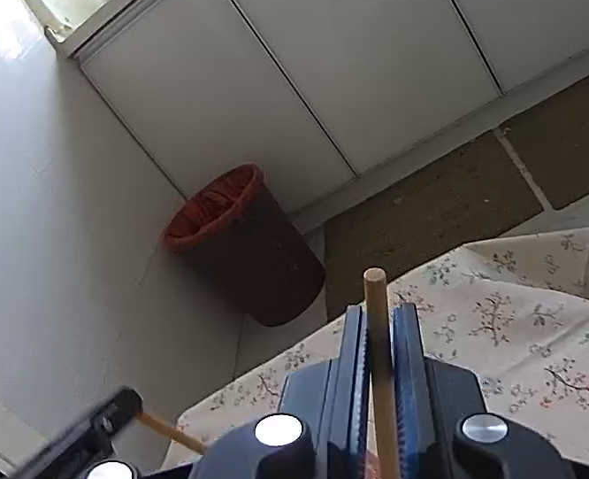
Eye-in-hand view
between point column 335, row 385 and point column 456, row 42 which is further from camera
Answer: Point column 456, row 42.
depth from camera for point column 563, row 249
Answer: About 0.602 metres.
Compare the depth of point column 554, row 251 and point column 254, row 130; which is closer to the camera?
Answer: Point column 554, row 251.
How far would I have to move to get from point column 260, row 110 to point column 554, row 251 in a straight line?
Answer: About 0.811 metres.
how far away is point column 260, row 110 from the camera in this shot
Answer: About 1.239 metres.
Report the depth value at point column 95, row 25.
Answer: About 1.122 metres.
